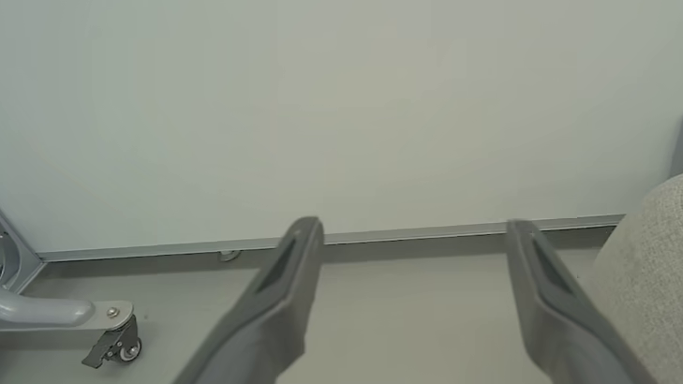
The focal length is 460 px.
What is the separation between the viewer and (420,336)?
1.915 feet

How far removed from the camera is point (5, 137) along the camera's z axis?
645 mm

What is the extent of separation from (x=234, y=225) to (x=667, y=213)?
555 mm

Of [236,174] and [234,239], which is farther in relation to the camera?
[234,239]

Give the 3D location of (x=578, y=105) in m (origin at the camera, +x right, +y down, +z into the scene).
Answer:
(0.269, -0.099, 0.495)

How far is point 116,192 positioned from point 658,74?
701 millimetres

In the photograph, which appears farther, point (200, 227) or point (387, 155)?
point (200, 227)

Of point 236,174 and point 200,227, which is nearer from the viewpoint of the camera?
point 236,174

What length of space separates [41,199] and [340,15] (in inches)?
20.55

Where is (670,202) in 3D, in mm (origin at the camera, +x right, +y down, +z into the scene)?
(199, 7, 256)

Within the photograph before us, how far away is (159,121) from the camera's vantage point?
59.4 cm

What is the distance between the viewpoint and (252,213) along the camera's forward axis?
66.4cm

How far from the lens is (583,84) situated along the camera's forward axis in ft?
1.574

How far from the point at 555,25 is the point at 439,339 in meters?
0.392

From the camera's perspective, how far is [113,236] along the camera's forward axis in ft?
2.407

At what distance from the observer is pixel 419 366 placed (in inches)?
21.71

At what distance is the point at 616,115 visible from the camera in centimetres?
49.4
